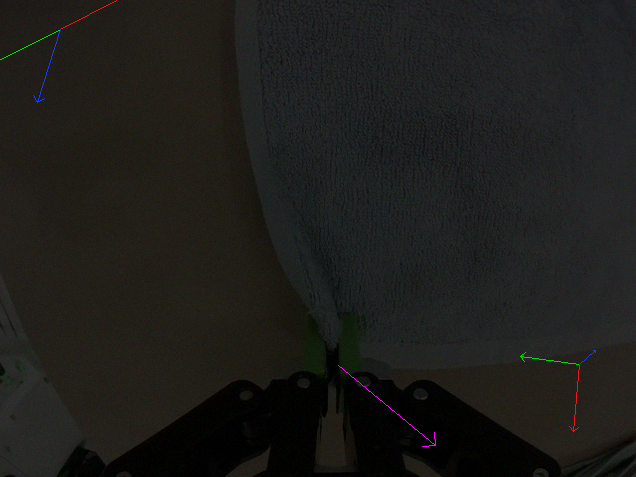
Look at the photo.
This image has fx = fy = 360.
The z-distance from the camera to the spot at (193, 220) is 13.4 cm.
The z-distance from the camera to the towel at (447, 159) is 11.9 cm.
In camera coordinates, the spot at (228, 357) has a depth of 16.5 cm.
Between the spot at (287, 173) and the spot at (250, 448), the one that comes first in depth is the spot at (250, 448).
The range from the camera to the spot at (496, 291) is 14.0 cm.
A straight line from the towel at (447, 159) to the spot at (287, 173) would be 5.6 cm long.
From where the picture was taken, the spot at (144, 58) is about 10.7 cm away.
